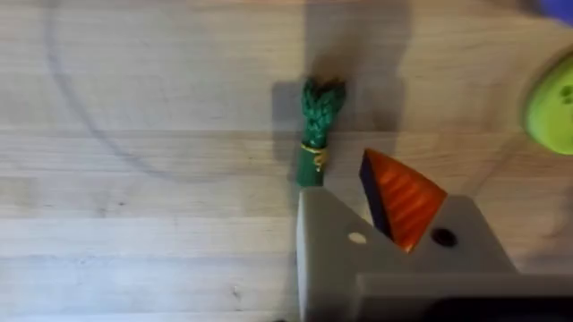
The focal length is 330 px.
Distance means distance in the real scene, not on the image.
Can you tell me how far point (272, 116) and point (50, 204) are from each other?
0.225 metres

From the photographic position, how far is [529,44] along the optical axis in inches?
10.27

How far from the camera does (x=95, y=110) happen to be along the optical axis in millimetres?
279

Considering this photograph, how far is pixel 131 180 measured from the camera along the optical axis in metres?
0.303

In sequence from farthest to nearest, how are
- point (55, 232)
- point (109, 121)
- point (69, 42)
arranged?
1. point (55, 232)
2. point (109, 121)
3. point (69, 42)

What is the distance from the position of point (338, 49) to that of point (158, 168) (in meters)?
0.191

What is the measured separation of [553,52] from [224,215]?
0.312 meters

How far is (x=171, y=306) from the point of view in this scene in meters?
0.347

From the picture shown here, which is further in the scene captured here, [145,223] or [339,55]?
[145,223]

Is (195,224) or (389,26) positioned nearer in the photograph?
(389,26)

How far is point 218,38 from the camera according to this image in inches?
10.34

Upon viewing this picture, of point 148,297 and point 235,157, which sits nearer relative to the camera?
point 235,157

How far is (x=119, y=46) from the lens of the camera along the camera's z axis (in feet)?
0.831

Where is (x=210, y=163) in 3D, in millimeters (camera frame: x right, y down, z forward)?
(-68, -1, 301)

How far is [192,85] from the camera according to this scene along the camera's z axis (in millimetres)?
275

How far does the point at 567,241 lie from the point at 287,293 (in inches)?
11.75

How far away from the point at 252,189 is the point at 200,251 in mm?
86

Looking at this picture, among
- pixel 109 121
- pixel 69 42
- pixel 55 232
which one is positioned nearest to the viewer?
pixel 69 42

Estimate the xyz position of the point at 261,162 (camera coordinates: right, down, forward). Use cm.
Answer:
(-2.1, -0.2, 30.4)

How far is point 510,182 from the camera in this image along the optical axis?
31.8 centimetres

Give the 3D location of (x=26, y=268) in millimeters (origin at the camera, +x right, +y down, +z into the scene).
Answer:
(-258, 105, 327)

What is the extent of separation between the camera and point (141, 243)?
0.323 m

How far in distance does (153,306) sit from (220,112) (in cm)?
22.2
